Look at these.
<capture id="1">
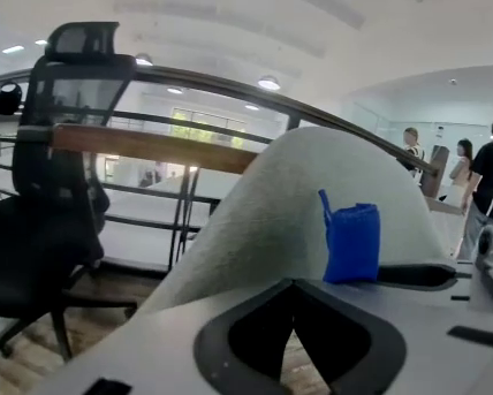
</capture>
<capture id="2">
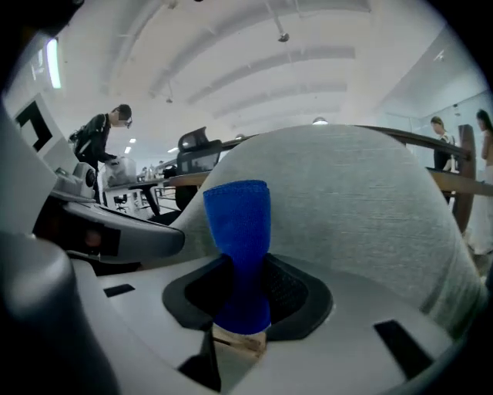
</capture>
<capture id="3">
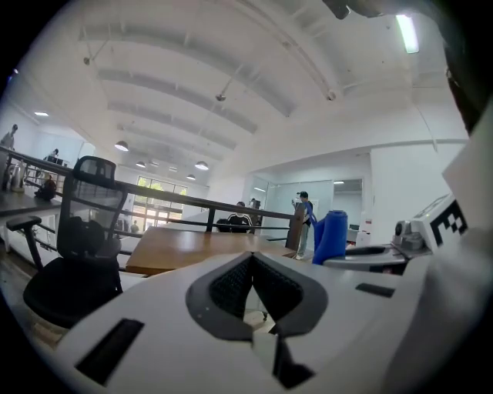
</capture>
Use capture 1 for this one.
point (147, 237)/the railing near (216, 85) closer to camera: The railing near (216, 85)
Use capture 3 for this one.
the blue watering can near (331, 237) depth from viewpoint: 119 mm
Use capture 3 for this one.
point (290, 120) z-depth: 2526 mm
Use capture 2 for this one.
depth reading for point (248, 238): 89 mm
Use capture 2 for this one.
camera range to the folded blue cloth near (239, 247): 89 mm
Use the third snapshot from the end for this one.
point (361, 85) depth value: 2146 mm
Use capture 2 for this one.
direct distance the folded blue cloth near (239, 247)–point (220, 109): 5375 mm
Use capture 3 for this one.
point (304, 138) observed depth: 2120 mm
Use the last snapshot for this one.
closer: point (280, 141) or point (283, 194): Point (280, 141)
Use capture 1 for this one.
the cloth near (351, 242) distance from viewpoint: 111 mm
